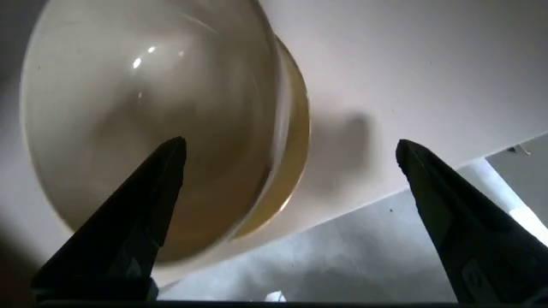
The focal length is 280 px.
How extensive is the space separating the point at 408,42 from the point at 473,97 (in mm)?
44

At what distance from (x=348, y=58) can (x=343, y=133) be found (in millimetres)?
43

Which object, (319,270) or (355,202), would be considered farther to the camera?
(319,270)

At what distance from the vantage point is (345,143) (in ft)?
0.539

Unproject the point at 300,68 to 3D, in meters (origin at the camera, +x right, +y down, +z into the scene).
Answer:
(0.017, -0.050, 0.168)

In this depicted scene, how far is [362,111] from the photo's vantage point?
0.159 m

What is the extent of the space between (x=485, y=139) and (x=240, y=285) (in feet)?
2.182

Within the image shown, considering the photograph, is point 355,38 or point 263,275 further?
point 263,275

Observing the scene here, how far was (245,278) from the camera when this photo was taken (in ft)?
2.234

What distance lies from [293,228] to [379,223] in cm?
46.1

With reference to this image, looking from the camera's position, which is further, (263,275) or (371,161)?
(263,275)

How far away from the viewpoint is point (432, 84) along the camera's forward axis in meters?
0.148

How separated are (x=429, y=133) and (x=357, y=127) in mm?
37

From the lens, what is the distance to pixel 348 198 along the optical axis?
0.166 metres

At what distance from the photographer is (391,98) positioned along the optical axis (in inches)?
6.07

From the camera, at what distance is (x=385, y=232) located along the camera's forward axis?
0.571 metres

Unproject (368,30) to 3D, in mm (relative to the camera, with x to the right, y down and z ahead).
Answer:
(54, -68, 155)

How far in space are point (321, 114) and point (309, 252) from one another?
525 millimetres

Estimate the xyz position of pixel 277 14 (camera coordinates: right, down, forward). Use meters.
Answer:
(0.004, -0.086, 0.174)

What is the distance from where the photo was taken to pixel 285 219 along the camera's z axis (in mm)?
178

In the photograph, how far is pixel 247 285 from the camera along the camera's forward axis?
68.1 centimetres
